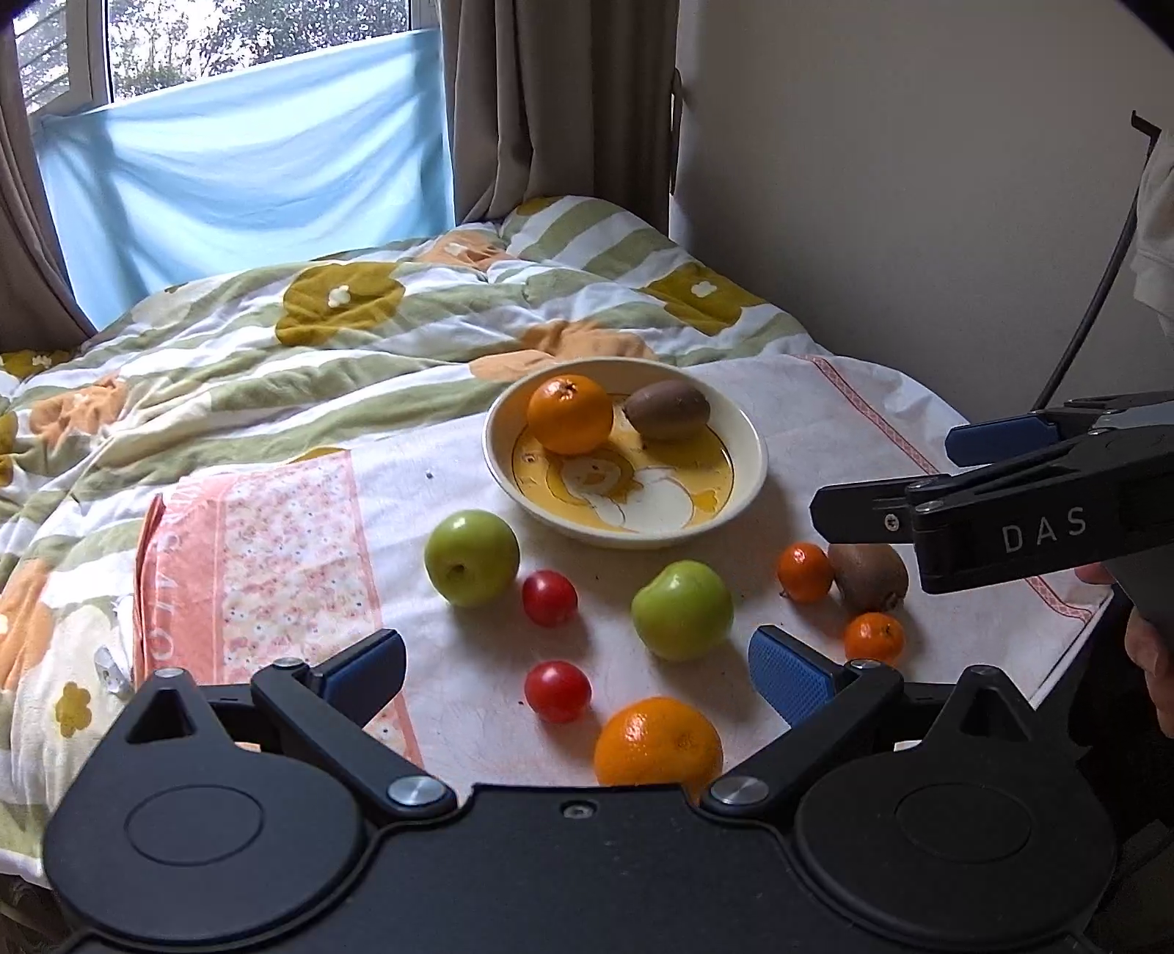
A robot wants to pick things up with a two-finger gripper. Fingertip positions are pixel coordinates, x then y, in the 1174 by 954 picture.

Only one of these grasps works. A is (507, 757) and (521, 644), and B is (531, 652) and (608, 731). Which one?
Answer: B

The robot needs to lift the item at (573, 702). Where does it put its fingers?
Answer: [[506, 699], [610, 700]]

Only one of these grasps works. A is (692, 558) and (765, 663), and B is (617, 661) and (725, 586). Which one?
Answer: B

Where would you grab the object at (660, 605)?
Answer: [[614, 605], [742, 647]]

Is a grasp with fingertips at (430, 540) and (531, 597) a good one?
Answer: Yes

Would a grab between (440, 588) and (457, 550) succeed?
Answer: No

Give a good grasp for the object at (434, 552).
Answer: [[412, 581], [539, 558]]

